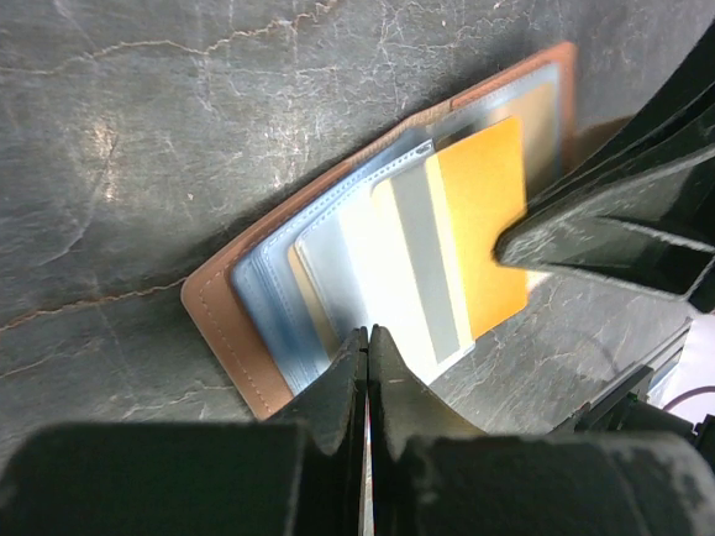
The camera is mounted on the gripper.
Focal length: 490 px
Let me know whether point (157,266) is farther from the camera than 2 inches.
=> Yes.
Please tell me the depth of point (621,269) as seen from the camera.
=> About 7.3 inches.
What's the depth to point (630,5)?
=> About 9.3 inches.
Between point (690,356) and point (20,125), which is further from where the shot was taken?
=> Point (690,356).
